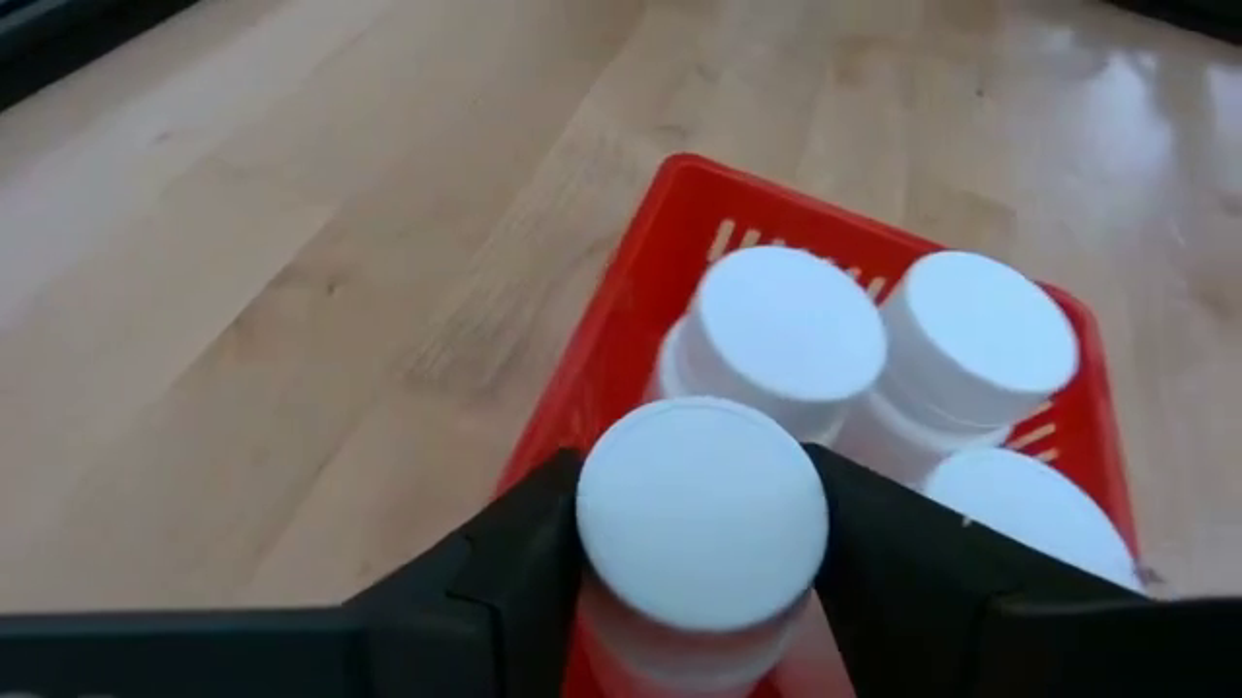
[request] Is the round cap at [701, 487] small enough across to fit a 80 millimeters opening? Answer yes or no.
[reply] yes
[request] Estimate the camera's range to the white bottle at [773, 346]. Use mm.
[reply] 111
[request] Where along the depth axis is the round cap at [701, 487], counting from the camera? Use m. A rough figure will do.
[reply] 0.09
